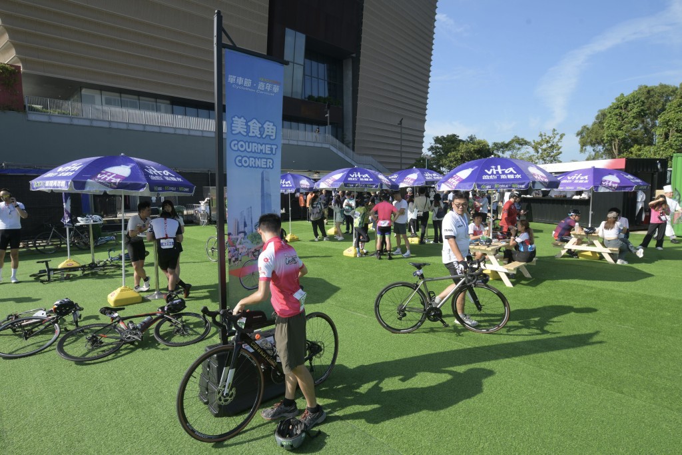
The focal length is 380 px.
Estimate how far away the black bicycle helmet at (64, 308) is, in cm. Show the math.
Endpoints: (52, 308), (75, 308)
Actual size ≈ 30.5 cm
Size in the image = 75 - 52 = 23 px
Distance = focal length × actual size / size in the image = 380 × 30.5 / 23 = 503.9 cm
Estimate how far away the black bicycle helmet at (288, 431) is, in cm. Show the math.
Endpoints: (290, 417), (290, 450)
Actual size ≈ 25.7 cm
Size in the image = 450 - 417 = 33 px
Distance = focal length × actual size / size in the image = 380 × 25.7 / 33 = 295.9 cm
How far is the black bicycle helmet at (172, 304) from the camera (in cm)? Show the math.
Endpoints: (159, 308), (185, 308)
Actual size ≈ 34.7 cm
Size in the image = 185 - 159 = 26 px
Distance = focal length × actual size / size in the image = 380 × 34.7 / 26 = 507.2 cm
